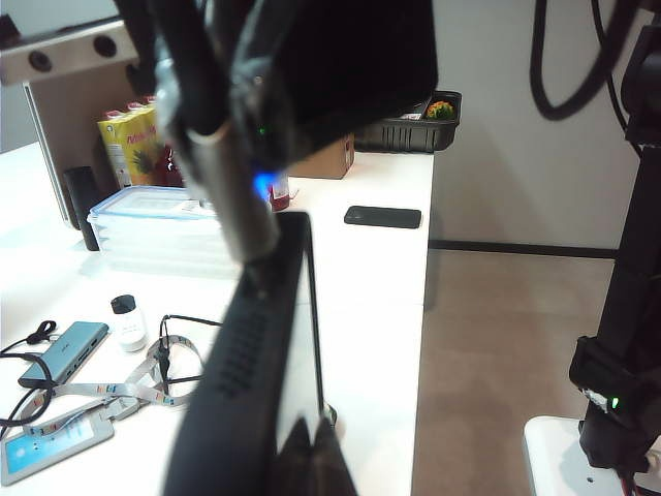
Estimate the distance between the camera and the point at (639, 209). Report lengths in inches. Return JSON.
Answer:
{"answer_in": 14}
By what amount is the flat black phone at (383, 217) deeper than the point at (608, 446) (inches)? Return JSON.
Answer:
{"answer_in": 22}
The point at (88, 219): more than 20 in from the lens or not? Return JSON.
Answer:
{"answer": true}
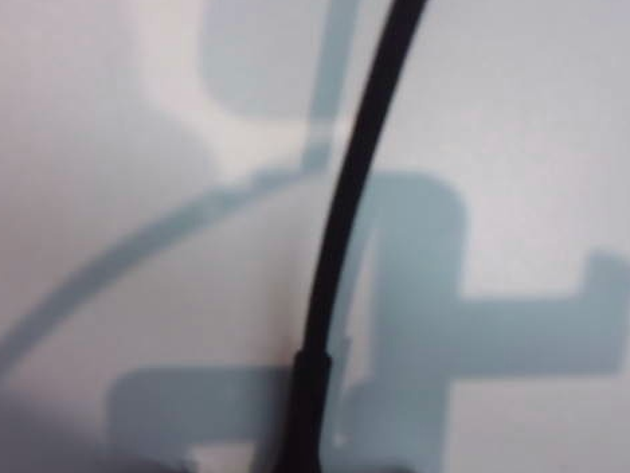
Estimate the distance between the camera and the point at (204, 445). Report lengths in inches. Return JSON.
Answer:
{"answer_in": 4}
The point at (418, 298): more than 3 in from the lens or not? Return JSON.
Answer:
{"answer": true}
